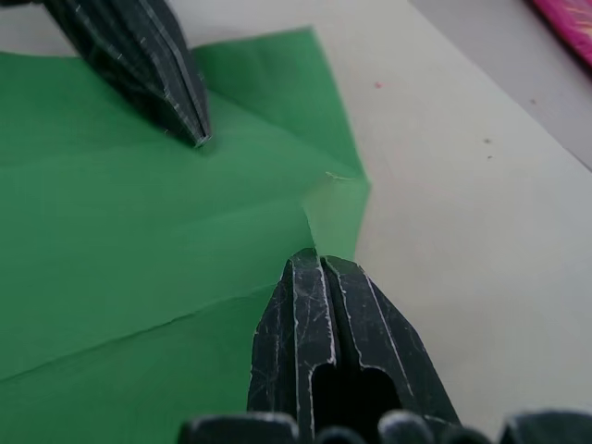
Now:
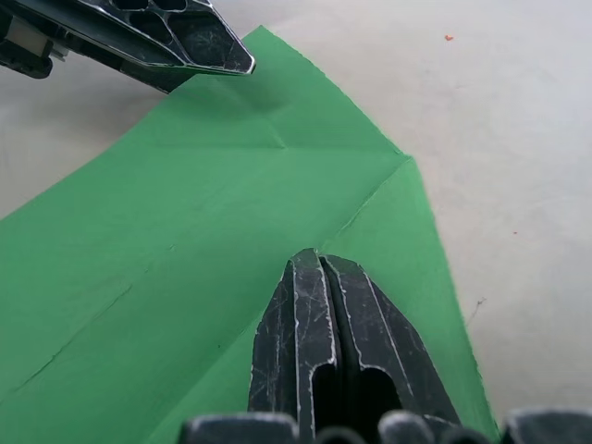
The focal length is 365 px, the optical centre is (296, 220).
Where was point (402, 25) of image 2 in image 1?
[343, 62]
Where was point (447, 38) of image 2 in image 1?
[375, 85]
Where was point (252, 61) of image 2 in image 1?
moved
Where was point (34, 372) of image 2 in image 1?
out of view
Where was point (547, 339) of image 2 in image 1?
hidden
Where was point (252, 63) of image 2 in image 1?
moved
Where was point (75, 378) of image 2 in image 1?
out of view
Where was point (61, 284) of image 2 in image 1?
out of view
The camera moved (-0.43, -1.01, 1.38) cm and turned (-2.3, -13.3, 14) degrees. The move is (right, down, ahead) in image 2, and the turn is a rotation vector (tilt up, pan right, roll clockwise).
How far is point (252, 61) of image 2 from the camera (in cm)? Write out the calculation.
In image 1: it moved, so can't triangulate
Depth ~ 12.6 cm
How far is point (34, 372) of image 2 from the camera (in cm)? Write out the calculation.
In image 1: out of view, so can't triangulate
Depth ~ 9.4 cm
